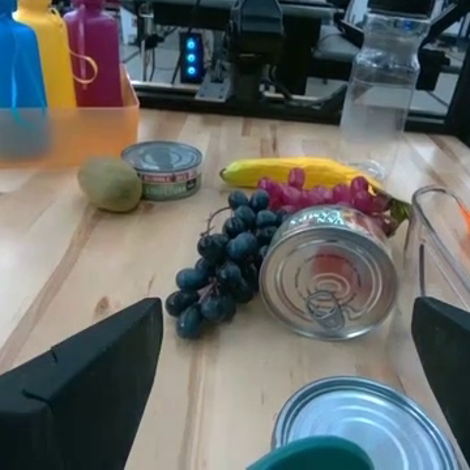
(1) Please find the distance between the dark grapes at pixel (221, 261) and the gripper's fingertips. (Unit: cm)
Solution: 19.0 cm.
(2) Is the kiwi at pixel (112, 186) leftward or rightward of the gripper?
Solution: Left.
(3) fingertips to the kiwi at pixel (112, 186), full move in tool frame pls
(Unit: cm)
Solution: Left by 13.6 cm, then down by 2.9 cm, then forward by 27.6 cm.
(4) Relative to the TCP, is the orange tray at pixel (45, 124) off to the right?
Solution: Nope.
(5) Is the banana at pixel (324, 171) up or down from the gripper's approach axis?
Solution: Down.
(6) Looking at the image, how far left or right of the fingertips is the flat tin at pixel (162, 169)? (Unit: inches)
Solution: Left by 3.9 in.
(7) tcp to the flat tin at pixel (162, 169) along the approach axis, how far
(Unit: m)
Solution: 0.315 m.
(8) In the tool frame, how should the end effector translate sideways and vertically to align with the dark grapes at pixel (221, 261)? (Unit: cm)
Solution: Left by 3.2 cm, then down by 6.1 cm.
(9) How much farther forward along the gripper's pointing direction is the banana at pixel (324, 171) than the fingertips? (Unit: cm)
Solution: 35.6 cm.
